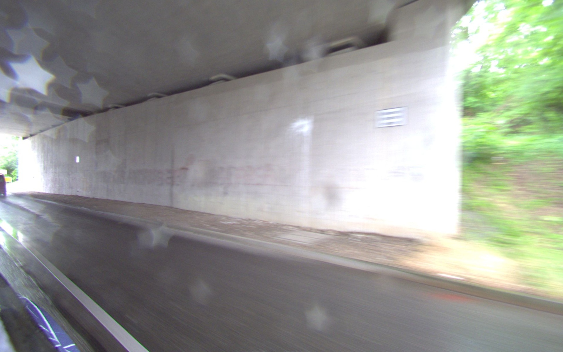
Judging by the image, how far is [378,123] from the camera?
23.1 ft

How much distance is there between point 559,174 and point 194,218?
34.3ft

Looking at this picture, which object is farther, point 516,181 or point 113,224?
point 113,224

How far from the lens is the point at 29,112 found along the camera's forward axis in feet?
72.7

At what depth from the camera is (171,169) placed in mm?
13552

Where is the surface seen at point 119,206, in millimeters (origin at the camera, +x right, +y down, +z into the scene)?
(-8426, 1611, 15595)

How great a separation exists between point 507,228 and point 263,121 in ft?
22.7

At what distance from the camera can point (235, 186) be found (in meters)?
10.5

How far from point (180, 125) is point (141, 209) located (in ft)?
13.7

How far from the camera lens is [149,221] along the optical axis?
9658 millimetres

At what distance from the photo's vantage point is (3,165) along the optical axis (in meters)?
46.3

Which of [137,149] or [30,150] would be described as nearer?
[137,149]

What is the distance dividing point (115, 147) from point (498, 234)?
18980mm

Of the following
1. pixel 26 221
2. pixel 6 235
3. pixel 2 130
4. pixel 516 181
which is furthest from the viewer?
pixel 2 130

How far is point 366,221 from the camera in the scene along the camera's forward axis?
7.26m

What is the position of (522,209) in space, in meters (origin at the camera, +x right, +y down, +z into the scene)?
(5.34, 0.72, 6.35)

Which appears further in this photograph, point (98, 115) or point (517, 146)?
point (98, 115)

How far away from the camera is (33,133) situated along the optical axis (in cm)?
3454

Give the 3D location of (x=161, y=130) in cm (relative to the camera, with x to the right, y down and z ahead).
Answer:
(-565, -209, 1424)

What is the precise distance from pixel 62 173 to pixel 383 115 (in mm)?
28682

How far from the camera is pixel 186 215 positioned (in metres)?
11.4

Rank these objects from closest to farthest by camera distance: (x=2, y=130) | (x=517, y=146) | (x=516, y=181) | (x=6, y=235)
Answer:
(x=516, y=181) → (x=6, y=235) → (x=517, y=146) → (x=2, y=130)

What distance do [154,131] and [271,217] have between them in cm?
882
